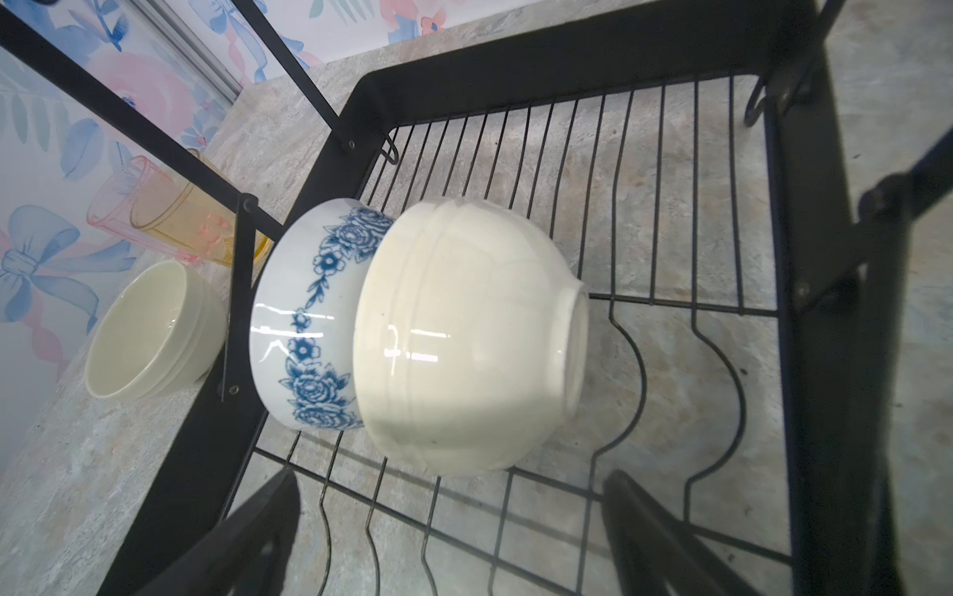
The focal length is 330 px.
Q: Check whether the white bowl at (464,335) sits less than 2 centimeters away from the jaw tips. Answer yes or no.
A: no
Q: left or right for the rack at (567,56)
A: right
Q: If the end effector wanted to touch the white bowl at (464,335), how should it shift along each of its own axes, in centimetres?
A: right: 0.5, then up: 3.3, then forward: 2.3
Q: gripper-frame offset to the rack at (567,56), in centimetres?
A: right: 8.3, then up: 12.3, then forward: 20.8
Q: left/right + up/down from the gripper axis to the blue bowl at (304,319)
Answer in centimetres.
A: left: 5.4, then up: 2.3
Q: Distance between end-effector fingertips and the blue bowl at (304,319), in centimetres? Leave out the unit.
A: 7.8
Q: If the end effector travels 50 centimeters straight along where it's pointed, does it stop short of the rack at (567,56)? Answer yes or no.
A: no
